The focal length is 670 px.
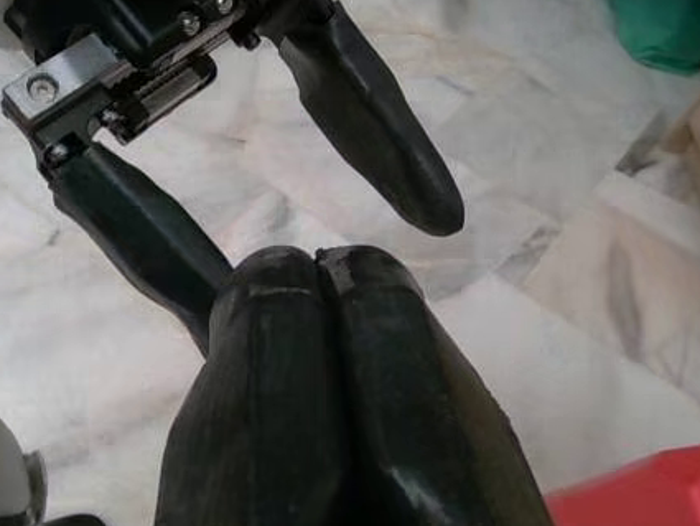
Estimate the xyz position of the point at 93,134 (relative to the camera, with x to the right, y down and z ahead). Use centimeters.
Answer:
(-5.8, -2.9, 14.6)

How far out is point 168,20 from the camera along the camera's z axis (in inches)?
5.41

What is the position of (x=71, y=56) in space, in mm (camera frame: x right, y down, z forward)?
(-60, -44, 139)

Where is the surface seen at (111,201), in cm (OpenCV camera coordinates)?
(-5.2, -1.3, 14.1)

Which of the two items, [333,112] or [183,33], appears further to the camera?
[333,112]

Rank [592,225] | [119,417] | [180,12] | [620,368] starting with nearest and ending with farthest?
[180,12] < [119,417] < [620,368] < [592,225]

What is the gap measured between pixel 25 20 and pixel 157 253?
61 millimetres

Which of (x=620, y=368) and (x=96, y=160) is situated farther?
(x=620, y=368)

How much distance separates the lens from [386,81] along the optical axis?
17.3 cm

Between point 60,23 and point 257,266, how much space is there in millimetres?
92

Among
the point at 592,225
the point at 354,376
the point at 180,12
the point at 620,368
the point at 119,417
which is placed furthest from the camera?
the point at 592,225

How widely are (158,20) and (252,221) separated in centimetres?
97.7

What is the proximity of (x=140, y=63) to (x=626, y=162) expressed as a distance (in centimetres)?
139.2

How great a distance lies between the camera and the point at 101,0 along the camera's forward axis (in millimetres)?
134

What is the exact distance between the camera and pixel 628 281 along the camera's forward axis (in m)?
1.190

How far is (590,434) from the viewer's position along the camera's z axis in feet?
3.260

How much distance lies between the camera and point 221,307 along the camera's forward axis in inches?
3.19

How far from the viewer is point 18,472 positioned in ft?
1.412

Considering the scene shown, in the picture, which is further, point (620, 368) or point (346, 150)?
point (620, 368)

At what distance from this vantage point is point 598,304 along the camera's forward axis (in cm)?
114.6

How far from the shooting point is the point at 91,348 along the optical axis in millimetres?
911

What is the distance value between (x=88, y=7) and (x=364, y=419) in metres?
0.115

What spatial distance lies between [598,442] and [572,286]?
11.03 inches
